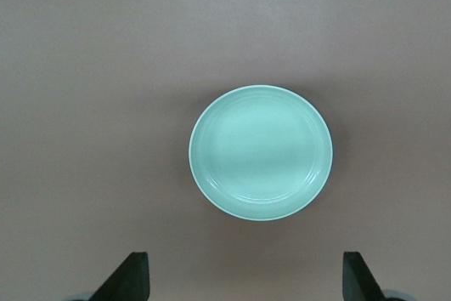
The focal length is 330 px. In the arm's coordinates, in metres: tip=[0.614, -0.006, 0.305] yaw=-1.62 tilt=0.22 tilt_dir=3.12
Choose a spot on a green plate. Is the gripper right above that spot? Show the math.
Green plate: at (261, 153)
Where the gripper would land: (258, 113)
Offset right in the image ≈ 0.003 m
Offset up in the image ≈ -0.060 m
Image right, in the arm's axes = (cos(yaw), sin(yaw)) = (cos(-1.62), sin(-1.62)) = (-0.049, -0.999)
Image up, in the arm's axes = (-sin(yaw), cos(yaw)) = (0.999, -0.049)
Move = offset right · image right + offset up · image up = 0.003 · (-0.049, -0.999) + (-0.060) · (0.999, -0.049) = (-0.060, 0.000) m
New position = tip + move = (0.614, -0.006) + (-0.060, 0.000) = (0.554, -0.006) m
Length of the move = √((-0.060)² + 0.000²) = 0.060 m
Lined up (within 0.02 m)? 0.060 ≥ 0.02, so no
